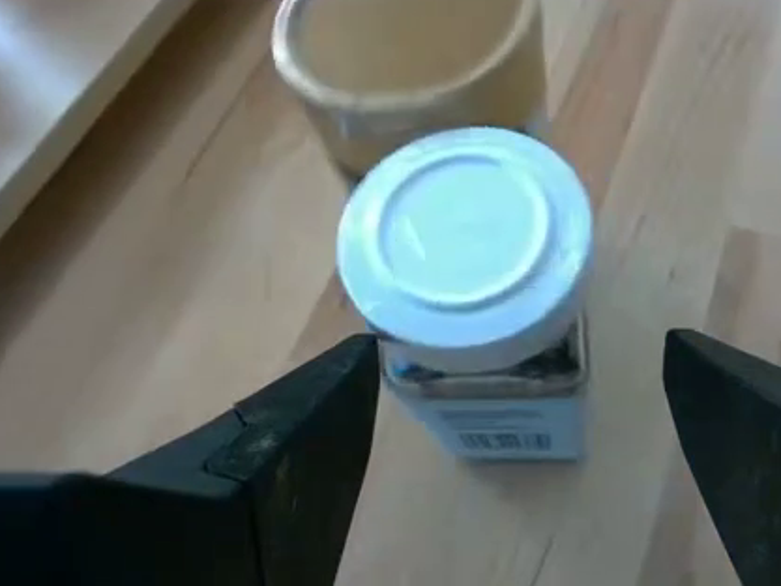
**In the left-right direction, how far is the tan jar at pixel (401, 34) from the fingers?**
0.9in to the left

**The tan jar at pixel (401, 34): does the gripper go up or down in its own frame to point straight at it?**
up

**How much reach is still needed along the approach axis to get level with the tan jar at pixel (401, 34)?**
about 2.1in

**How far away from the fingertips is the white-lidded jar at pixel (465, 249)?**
about 0.9in

